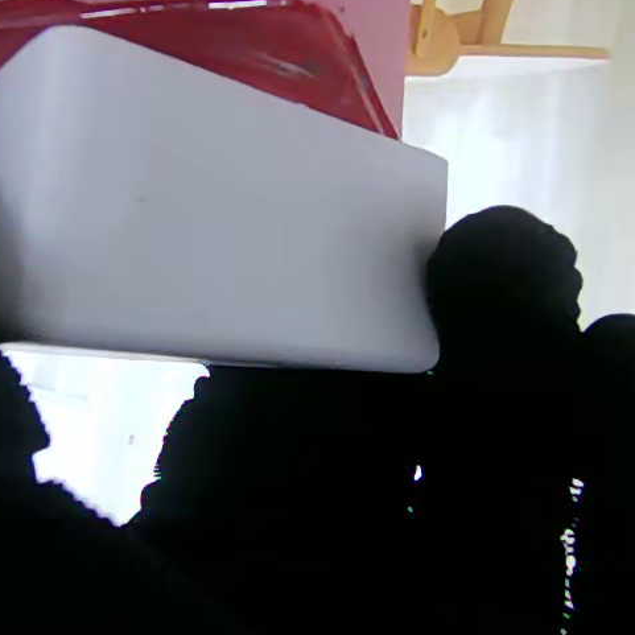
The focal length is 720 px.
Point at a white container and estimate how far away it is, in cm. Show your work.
Pixel: (193, 221)
Endpoints: (172, 355), (200, 68)
Apparent size = √((200 - 172)² + (355 - 68)²) = 288 px
True size ≈ 3.4 cm
Distance from the camera = focal length × true size / apparent size = 720 × 3.4 / 288 = 8.5 cm
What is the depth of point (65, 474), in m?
0.561
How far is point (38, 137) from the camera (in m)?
0.078
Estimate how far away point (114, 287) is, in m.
0.080
